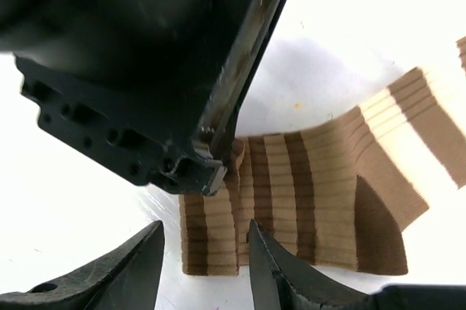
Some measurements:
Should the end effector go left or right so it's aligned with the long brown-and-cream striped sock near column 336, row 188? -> right
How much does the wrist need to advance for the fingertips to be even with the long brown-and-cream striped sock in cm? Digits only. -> 3.9
